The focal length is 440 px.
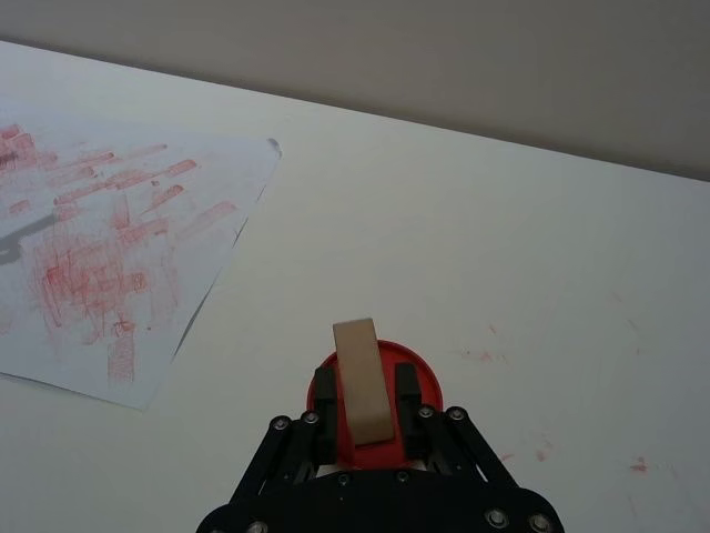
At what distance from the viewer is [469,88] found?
12.18 inches

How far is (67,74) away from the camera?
0.36 metres

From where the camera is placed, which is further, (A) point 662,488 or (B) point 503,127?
(B) point 503,127

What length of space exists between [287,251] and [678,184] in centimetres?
25.1

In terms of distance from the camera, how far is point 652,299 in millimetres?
238

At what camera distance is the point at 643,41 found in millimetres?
249

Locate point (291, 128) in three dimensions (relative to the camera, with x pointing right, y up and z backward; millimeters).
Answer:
(-47, 103, -325)

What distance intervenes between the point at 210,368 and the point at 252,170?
0.14 meters

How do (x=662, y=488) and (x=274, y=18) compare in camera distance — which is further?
(x=274, y=18)

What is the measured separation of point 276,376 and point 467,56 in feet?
0.79

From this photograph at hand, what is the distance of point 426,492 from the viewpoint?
105 mm

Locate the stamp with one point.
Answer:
(361, 378)

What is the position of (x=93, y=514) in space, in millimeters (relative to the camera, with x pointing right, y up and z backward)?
(-113, -107, -186)

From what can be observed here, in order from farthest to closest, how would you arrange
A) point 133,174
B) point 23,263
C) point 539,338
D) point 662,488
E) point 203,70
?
point 203,70 > point 133,174 > point 23,263 > point 539,338 > point 662,488

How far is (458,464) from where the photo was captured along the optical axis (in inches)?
5.02

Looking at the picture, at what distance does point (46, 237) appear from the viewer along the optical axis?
0.904 feet

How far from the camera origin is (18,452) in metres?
0.20

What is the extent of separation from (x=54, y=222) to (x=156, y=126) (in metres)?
0.10
